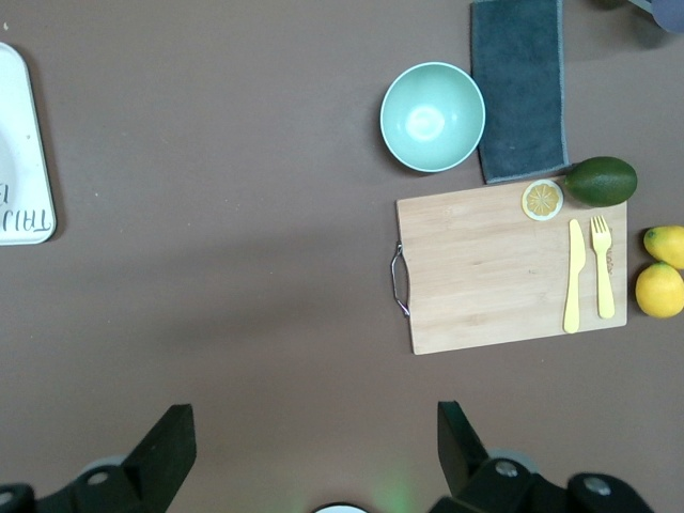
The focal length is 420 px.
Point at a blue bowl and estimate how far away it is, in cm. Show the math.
Position in the image: (433, 104)
Edge pixels: (432, 62), (432, 171)
Size in the image = 171 − 62 = 109 px
True size ≈ 13.6 cm
Distance from the camera = focal length × true size / size in the image = 420 × 13.6 / 109 = 52.4 cm
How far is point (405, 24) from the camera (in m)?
0.55
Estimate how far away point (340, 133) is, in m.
0.57
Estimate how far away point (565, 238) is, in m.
0.60
